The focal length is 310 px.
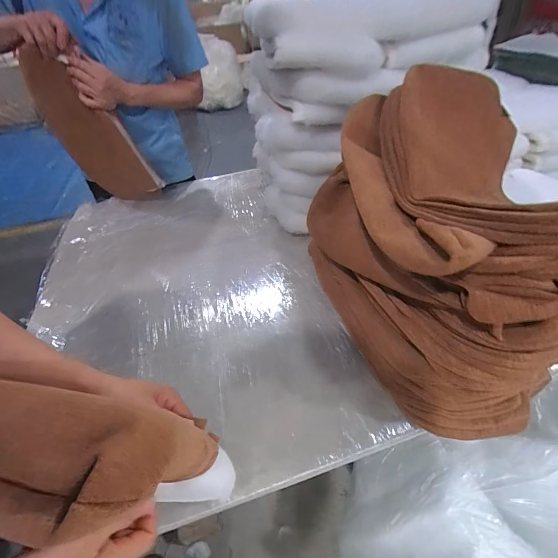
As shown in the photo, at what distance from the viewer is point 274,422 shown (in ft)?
1.548

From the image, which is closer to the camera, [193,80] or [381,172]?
[381,172]

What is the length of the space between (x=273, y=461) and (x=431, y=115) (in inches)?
23.20

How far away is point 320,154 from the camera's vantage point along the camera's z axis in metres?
0.693

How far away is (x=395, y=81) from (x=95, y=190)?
99.6 cm

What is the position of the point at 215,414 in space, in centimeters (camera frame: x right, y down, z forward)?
(-9.9, 21.2, 48.5)

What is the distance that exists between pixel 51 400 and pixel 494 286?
45.5cm

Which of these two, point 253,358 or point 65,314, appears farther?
point 65,314

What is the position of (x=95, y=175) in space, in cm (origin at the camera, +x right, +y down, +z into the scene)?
(-56.8, -32.1, 96.3)

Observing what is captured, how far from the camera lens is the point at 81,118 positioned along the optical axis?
0.809 m

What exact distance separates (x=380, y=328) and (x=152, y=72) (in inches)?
36.39

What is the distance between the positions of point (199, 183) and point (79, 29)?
484mm

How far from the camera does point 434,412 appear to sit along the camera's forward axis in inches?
17.96

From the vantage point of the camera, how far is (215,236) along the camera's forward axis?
860 mm

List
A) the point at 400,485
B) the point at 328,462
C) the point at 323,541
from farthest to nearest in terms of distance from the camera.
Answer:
the point at 323,541 > the point at 400,485 > the point at 328,462

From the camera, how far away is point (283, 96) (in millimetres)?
710

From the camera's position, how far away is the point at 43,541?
23.2cm

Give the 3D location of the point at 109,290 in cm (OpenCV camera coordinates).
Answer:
(-38.6, 2.7, 70.7)

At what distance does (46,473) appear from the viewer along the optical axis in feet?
0.827

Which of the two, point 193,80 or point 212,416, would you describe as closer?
point 212,416

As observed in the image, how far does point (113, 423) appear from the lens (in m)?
0.271

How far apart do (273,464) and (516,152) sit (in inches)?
37.67

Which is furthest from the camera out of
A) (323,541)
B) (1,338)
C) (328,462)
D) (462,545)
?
(323,541)
